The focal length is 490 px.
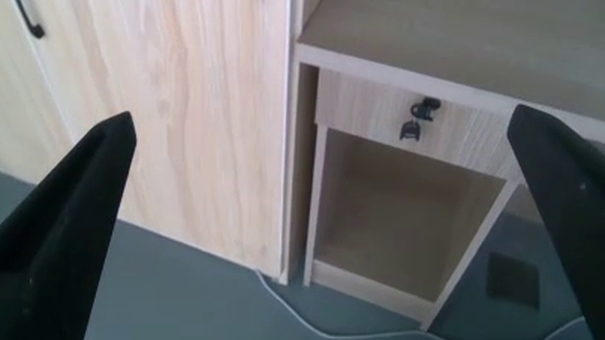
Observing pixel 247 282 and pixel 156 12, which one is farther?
pixel 247 282

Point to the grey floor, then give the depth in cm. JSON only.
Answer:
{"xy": [169, 333], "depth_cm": 108.7}

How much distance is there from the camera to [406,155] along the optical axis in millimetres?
1227

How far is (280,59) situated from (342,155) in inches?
15.13

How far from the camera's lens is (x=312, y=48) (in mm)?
594

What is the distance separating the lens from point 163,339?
1.080 metres

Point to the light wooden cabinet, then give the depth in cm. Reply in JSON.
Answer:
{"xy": [140, 47], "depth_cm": 68.7}

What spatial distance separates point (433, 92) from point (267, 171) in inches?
12.91

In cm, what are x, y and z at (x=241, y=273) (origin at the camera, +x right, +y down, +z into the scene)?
(-14.7, 24.9, 117.4)

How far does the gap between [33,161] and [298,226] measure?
2.108ft

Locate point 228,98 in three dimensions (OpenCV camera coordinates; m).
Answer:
(-0.109, -0.104, 0.706)

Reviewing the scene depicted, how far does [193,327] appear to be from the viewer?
43.24 inches

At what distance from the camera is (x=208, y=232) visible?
3.421ft

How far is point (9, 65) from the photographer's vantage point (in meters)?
0.838

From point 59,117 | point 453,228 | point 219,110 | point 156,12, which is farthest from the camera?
point 453,228

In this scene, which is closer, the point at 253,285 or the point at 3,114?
the point at 3,114

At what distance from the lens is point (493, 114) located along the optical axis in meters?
0.594

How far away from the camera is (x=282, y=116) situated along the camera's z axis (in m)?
0.698

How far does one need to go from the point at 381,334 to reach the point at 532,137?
105.5 centimetres
